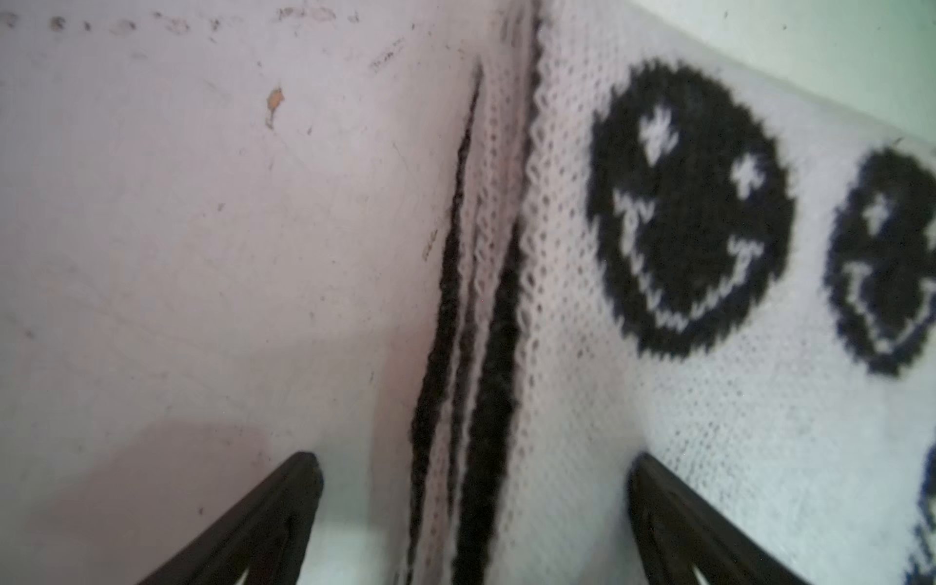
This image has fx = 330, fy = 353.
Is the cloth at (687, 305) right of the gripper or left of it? right
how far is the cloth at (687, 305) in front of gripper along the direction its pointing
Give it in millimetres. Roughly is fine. 7 mm
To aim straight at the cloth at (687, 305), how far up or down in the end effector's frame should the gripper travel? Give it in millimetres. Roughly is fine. up: 48 mm
